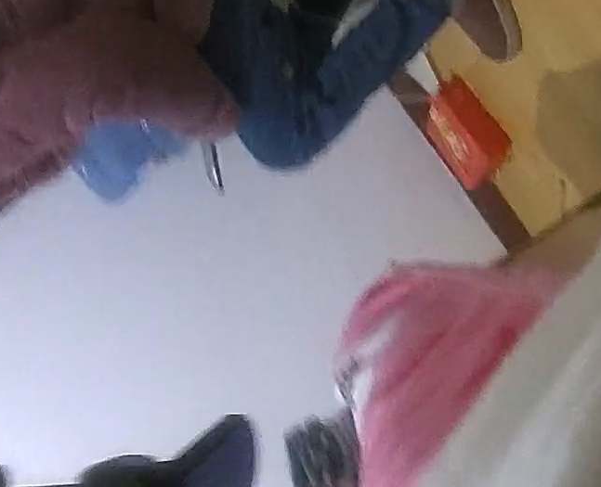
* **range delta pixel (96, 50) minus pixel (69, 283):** -0.8m.
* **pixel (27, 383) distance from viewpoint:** 1.5m.
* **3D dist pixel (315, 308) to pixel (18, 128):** 0.9m.
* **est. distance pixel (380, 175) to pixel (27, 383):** 1.0m.
